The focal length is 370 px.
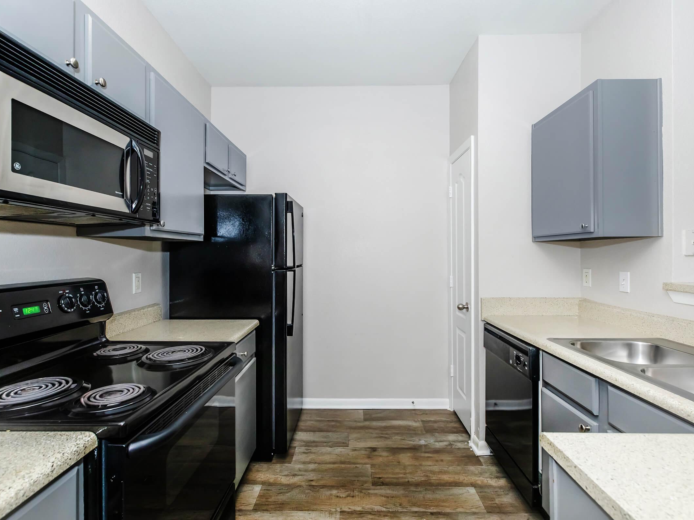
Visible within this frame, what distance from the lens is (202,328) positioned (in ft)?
6.84

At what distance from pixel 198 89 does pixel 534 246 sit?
8.98 feet

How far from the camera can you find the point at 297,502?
1963 mm

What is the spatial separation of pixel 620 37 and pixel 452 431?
2.68m

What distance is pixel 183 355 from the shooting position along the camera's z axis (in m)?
1.49

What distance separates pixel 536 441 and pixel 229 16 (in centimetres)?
286

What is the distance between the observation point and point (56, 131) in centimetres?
106

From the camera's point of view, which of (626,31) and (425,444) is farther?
(425,444)

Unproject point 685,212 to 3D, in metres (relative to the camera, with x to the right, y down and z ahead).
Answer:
(1.57, -0.22, 1.75)

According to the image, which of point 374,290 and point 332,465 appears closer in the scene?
point 332,465

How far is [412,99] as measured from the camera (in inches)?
125

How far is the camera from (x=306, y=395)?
320 cm

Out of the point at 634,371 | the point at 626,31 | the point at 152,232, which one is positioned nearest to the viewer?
the point at 634,371

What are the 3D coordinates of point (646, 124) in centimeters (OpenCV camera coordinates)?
(145, -65, 182)

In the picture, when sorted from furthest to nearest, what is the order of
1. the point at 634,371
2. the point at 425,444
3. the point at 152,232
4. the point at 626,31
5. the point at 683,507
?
the point at 425,444
the point at 626,31
the point at 152,232
the point at 634,371
the point at 683,507

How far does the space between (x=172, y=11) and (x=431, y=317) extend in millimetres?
2790

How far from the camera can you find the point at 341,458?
2.38 meters

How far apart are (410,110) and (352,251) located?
1295 mm

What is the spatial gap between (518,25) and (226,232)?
225cm

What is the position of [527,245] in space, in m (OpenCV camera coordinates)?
(1.18, -0.10, 2.47)

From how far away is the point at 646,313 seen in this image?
188 cm

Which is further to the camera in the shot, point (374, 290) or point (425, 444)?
point (374, 290)

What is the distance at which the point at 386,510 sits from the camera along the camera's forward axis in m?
1.90
